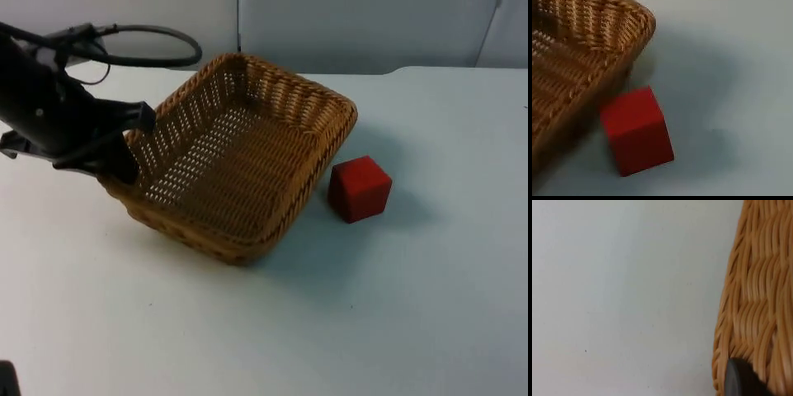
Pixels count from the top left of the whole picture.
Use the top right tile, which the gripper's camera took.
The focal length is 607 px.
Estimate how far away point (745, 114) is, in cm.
56.3
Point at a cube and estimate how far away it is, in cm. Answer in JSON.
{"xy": [636, 132], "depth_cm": 49.4}
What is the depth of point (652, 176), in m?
0.52
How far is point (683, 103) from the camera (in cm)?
58.4
